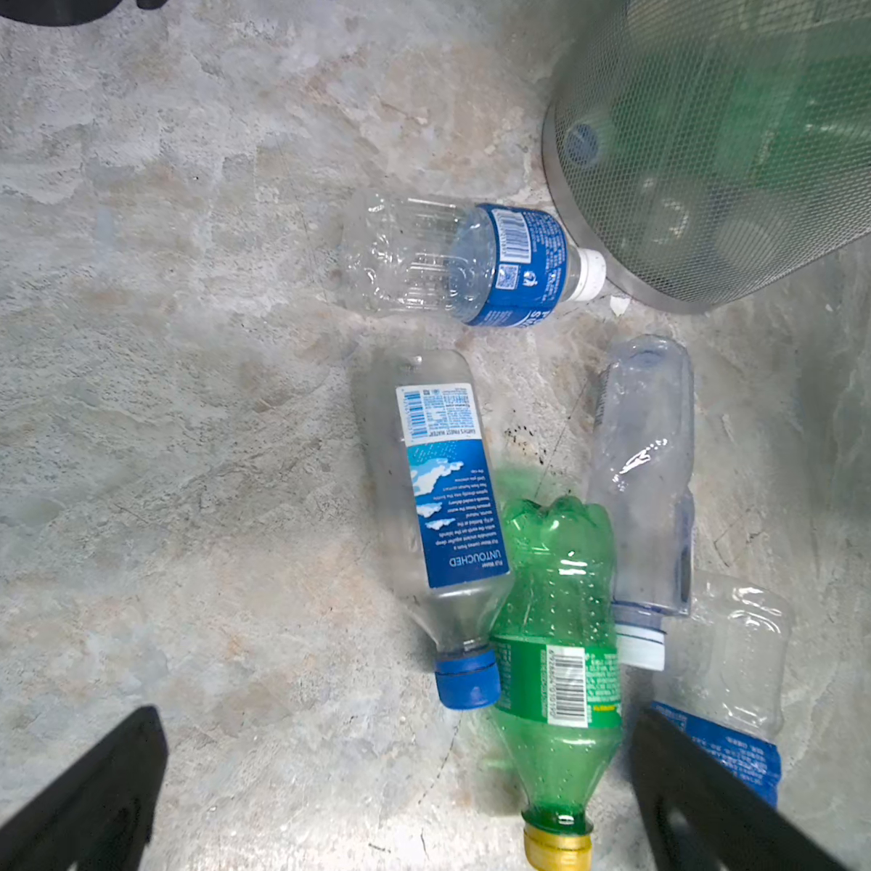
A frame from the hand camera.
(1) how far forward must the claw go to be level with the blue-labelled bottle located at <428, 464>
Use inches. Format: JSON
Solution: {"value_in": 5.5}
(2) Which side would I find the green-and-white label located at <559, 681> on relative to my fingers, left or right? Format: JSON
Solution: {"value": "right"}
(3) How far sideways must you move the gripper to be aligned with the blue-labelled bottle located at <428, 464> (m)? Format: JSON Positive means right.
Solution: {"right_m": 0.017}
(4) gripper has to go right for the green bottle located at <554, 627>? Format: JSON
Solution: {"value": true}
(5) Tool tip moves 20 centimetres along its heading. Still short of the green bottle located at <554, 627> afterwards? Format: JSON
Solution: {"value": false}
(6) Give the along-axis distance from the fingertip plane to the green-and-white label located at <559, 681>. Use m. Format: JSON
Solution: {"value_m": 0.092}
